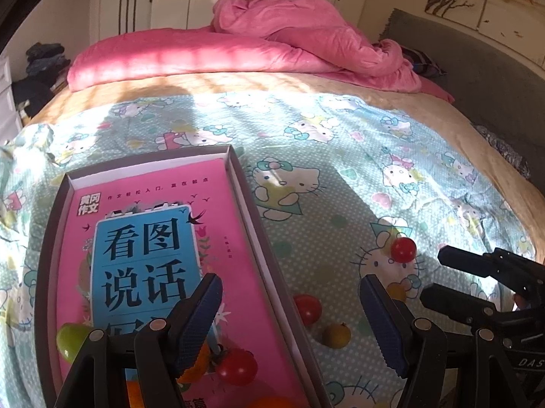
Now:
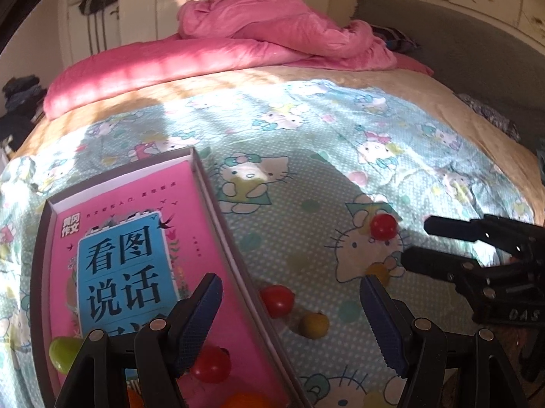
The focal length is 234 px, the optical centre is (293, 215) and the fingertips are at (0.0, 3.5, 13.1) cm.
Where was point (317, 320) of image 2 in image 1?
[341, 331]
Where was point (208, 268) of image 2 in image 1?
[237, 271]
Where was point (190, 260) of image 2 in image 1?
[221, 260]
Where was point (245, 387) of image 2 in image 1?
[268, 391]
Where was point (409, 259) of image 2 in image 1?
[429, 295]
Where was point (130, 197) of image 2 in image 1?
[158, 186]
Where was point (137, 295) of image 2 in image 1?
[160, 288]
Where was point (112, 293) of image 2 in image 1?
[132, 284]
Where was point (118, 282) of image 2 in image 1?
[140, 273]
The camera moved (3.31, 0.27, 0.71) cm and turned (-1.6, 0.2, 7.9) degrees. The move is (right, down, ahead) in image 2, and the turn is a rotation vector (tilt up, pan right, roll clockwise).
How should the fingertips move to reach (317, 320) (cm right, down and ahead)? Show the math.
Same point in image 1: (341, 331)
Lens distortion: too large to triangulate
Depth ~ 16.9 cm
Right of the camera ~ 1.8 cm
Down from the camera ~ 8.1 cm
Offset = (right, down, depth) - fingertips = (1.8, 8.1, 16.9) - (0.0, 3.5, 13.1) = (1.8, 4.6, 3.8) cm
Would the fingertips close on that exact spot? no
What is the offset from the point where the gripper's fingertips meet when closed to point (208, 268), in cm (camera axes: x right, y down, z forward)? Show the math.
Same point in image 1: (237, 271)
Lens distortion: too large to triangulate
Depth ~ 19.5 cm
Right of the camera ~ -7.5 cm
Down from the camera ~ 4.7 cm
Offset = (right, down, depth) - fingertips = (-7.5, 4.7, 19.5) - (0.0, 3.5, 13.1) = (-7.5, 1.2, 6.4) cm
Would the fingertips close on that exact spot? no
